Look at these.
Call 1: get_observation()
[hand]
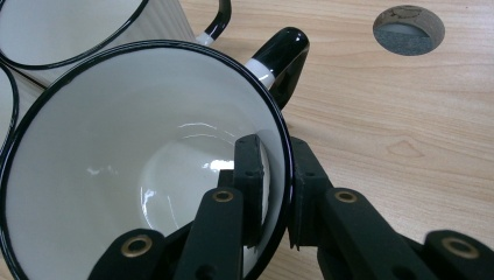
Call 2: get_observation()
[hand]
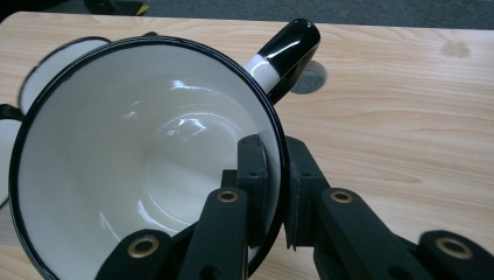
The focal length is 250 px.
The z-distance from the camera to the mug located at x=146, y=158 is 120 mm.
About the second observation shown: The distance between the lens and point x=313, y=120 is 250 mm.
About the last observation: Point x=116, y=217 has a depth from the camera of 109 mm.
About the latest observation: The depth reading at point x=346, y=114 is 246 mm.
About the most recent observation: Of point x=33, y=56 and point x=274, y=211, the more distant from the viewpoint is point x=33, y=56.
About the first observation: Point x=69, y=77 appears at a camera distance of 81 mm.
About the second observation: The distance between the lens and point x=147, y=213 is 121 mm.
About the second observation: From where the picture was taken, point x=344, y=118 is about 245 mm away.
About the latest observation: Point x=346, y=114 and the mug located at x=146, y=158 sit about 196 mm from each other.
